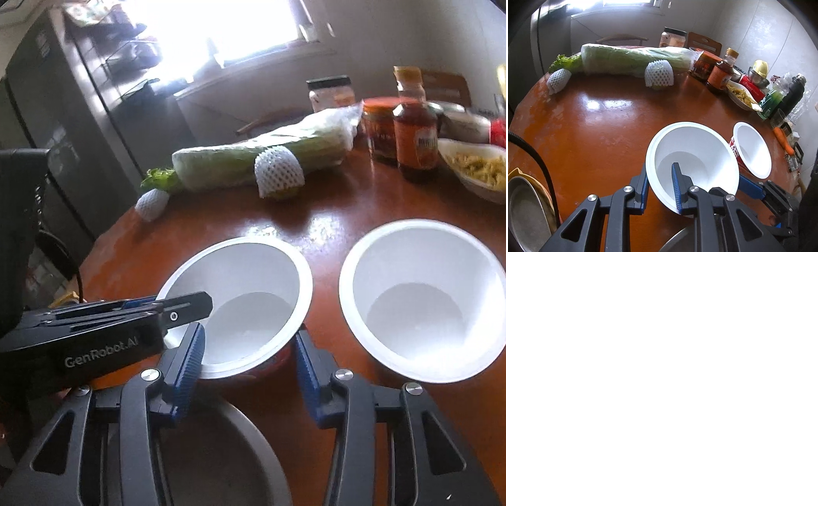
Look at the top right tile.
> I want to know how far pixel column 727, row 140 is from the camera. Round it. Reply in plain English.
22 cm or so.
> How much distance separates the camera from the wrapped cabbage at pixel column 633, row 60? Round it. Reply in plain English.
Roughly 22 cm from the viewpoint.
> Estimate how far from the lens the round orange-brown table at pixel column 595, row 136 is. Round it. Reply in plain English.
16 cm, roughly.
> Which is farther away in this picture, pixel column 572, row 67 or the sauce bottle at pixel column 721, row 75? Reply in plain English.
The sauce bottle at pixel column 721, row 75 is further.
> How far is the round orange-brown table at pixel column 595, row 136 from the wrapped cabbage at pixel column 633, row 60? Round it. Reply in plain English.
Somewhere around 18 cm.
